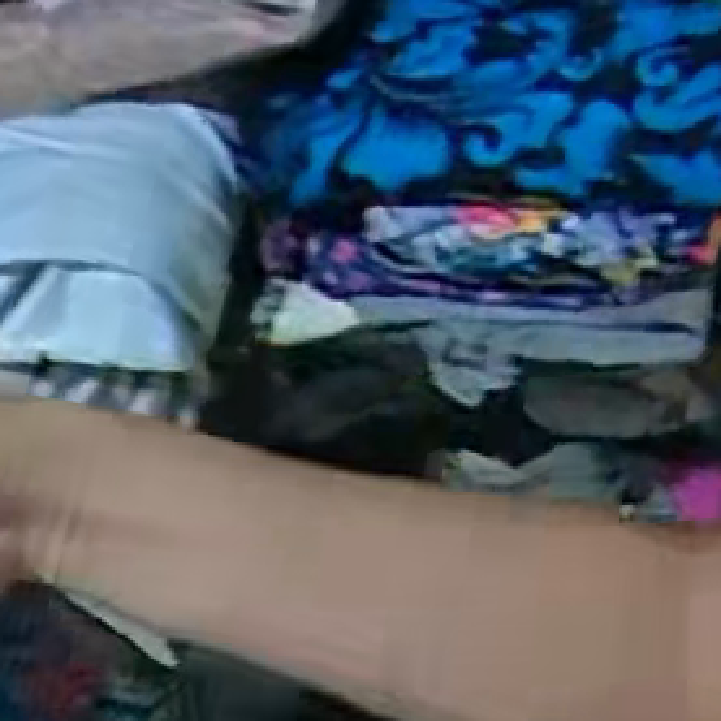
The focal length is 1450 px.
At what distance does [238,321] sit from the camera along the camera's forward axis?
0.73 m

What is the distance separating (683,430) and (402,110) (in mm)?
419

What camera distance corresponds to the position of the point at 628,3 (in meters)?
0.64

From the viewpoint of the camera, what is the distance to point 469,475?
92.1 centimetres

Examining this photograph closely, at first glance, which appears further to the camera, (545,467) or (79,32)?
(545,467)

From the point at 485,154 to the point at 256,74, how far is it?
0.466 feet

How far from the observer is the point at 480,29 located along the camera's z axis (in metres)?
0.66

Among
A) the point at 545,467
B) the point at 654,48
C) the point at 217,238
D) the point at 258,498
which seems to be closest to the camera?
the point at 258,498

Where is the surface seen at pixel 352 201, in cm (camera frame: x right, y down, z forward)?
(-0.4, -7.3, 66.6)

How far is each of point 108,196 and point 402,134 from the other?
14.1cm

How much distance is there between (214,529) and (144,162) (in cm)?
32.9

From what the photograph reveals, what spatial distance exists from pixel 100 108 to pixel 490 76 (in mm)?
188

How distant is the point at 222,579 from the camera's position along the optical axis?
0.38 meters

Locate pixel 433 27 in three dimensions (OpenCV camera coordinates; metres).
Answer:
(0.034, -0.155, 0.666)

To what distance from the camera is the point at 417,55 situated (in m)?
0.66

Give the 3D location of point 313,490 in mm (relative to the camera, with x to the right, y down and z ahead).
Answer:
(-13, 35, 393)

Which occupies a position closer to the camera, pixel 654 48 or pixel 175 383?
pixel 654 48

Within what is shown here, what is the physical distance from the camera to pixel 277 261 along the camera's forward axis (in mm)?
703

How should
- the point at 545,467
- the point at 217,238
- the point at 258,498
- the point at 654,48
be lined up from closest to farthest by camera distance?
1. the point at 258,498
2. the point at 654,48
3. the point at 217,238
4. the point at 545,467

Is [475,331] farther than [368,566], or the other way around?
[475,331]

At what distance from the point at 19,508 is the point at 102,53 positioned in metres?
0.35

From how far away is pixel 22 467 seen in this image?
0.36m

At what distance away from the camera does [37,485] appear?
36.3 cm
